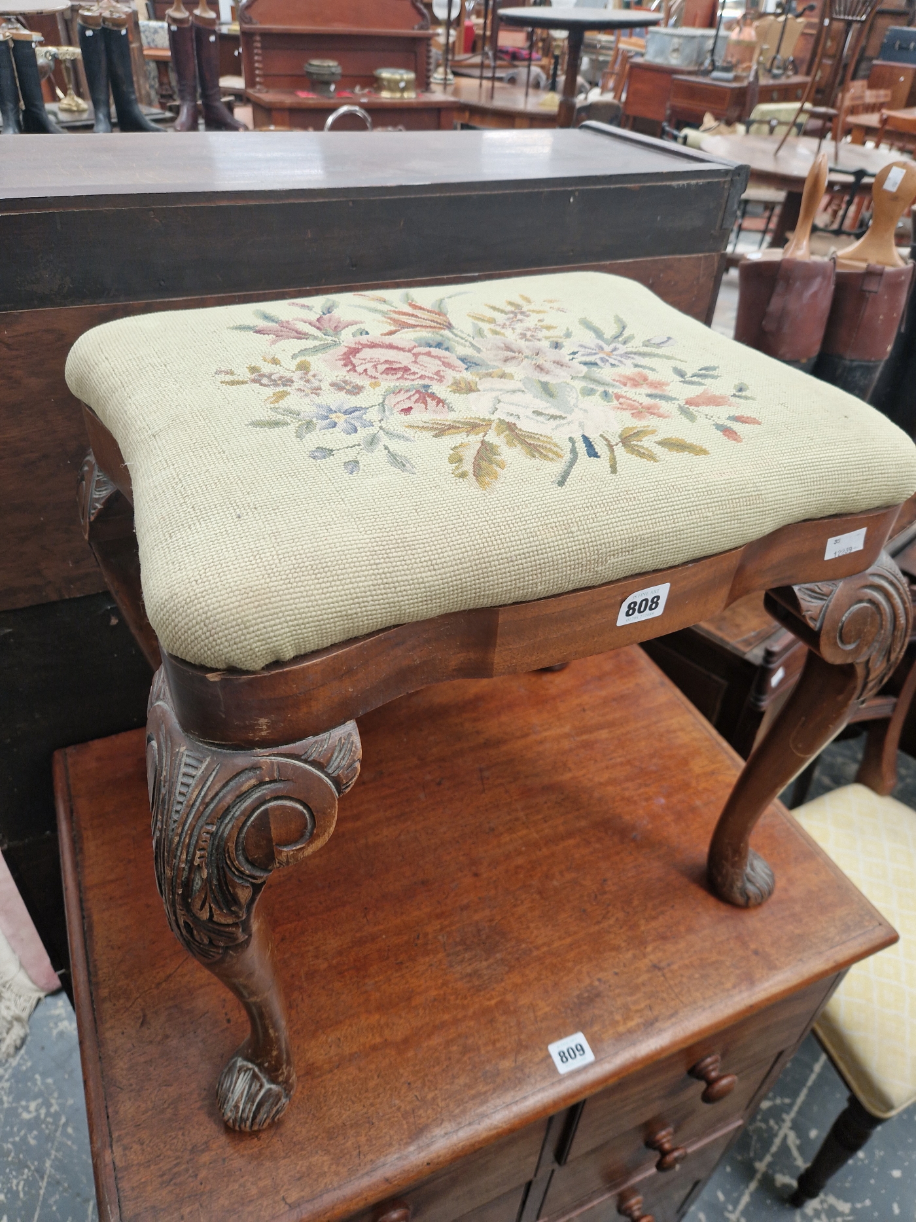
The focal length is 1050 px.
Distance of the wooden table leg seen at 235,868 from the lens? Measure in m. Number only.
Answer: 0.80
